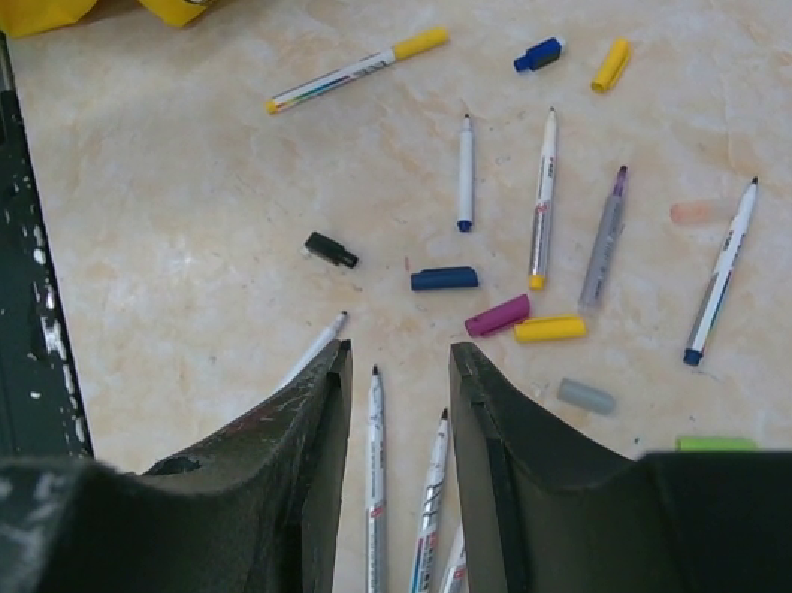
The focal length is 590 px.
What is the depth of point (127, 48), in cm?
44.9
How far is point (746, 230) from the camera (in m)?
0.368
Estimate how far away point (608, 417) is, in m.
0.343
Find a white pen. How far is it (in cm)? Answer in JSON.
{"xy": [549, 148], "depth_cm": 39.1}
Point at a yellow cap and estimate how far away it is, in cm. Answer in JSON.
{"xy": [613, 66], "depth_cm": 40.6}
